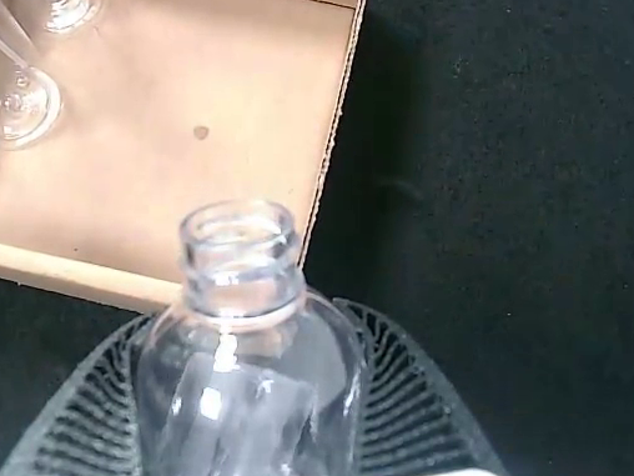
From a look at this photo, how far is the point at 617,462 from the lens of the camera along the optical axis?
7.71 inches

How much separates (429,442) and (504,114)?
0.562ft

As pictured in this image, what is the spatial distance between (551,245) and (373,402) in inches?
5.58

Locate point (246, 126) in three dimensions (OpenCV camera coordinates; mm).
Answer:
(-28, -44, 226)

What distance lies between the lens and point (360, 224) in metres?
0.217

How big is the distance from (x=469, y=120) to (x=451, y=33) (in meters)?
0.041

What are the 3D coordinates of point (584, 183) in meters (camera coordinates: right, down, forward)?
(0.102, -0.021, 0.224)

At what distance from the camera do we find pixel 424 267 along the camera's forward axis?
21.3 centimetres

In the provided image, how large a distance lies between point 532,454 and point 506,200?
0.091m

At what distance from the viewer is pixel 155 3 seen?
243mm

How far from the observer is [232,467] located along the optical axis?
0.095 meters

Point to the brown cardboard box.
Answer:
[337, 105]

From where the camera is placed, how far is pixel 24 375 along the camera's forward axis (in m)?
0.198

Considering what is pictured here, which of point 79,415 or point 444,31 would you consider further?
point 444,31

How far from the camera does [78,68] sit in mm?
232

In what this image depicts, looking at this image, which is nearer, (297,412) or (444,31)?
(297,412)

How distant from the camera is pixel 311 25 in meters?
0.241

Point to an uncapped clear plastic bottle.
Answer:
(237, 366)
